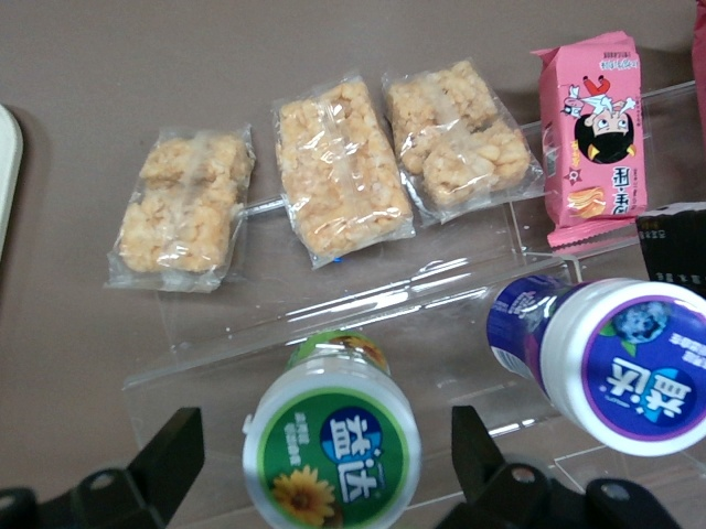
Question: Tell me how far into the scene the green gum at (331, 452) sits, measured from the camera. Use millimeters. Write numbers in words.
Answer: one hundred twenty-four millimetres

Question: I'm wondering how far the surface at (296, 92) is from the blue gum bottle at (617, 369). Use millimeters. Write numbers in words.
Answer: two hundred fifty-eight millimetres

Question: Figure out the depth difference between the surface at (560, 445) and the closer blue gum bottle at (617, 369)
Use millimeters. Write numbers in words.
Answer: one hundred sixty-nine millimetres

